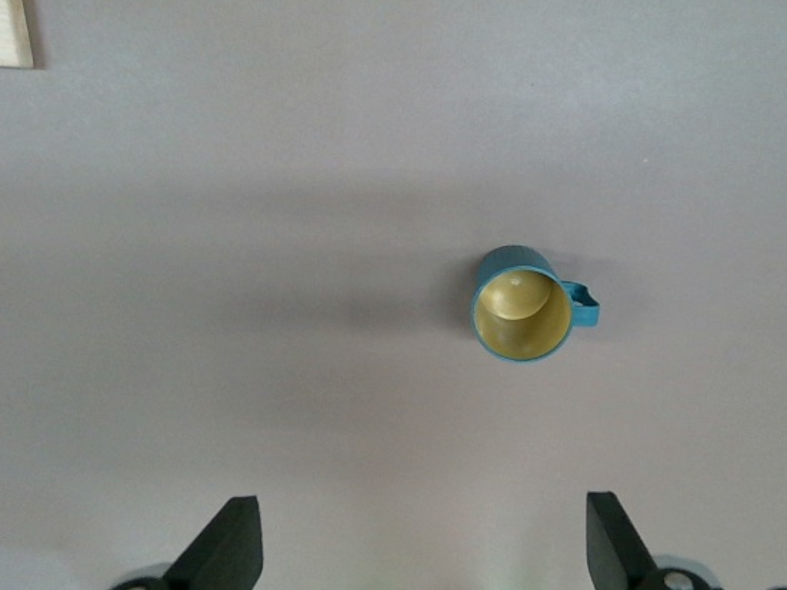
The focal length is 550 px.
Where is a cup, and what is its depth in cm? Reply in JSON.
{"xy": [524, 310], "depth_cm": 53.0}
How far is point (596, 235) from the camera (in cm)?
51.1
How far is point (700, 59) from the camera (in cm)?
46.0
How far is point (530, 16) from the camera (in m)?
0.455
